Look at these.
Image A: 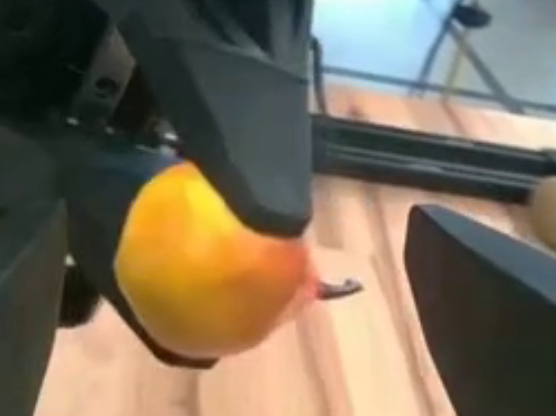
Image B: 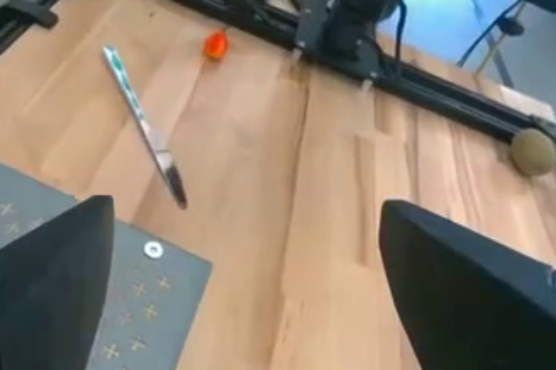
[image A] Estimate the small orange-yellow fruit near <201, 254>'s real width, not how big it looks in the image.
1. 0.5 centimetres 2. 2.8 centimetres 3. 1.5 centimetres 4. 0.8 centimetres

2

